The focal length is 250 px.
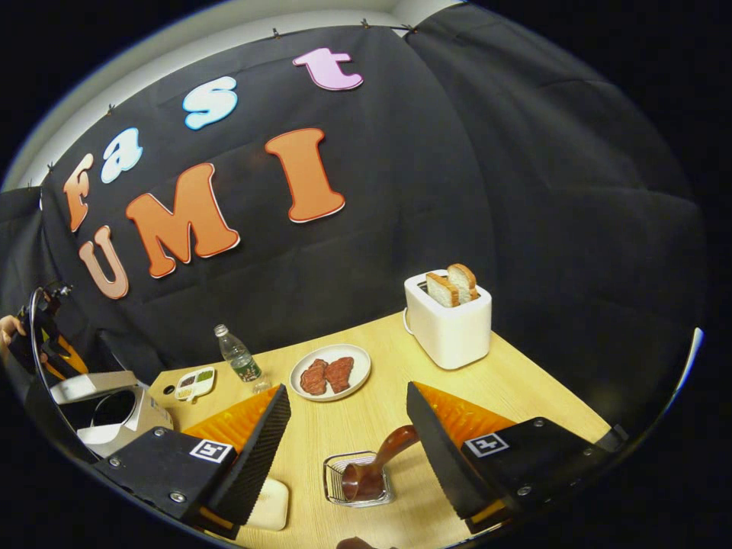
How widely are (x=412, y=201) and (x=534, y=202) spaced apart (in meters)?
0.396

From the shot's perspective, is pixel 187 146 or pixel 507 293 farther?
pixel 507 293

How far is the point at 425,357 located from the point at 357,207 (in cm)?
49.8

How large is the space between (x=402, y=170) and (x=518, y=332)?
0.787 metres

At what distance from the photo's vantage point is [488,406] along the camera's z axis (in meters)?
0.326

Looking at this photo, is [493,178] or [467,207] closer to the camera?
[493,178]

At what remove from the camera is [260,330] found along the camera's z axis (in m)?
0.721

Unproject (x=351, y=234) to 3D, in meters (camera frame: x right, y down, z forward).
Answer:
(-0.043, -0.134, 0.709)

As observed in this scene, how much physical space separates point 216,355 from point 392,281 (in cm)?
69.2

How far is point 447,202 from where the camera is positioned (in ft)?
2.484

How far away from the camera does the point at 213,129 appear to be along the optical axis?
1.605 feet

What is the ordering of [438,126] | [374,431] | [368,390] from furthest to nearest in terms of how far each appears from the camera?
[438,126] > [368,390] > [374,431]

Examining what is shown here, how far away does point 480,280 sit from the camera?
87.2 centimetres

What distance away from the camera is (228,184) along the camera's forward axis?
0.562 meters

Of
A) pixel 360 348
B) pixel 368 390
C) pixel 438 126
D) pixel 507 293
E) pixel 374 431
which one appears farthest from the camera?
pixel 507 293

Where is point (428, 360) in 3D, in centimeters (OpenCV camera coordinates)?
(14.4, 21.7, 50.7)

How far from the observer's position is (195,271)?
1.986 ft

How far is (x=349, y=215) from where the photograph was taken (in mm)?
690

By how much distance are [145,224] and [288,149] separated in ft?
1.711

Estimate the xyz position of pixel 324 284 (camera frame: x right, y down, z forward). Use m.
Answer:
(-0.126, 0.036, 0.732)

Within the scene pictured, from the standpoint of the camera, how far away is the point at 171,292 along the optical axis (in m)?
0.598

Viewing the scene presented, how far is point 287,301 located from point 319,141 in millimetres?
560

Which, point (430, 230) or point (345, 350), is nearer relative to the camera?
point (345, 350)
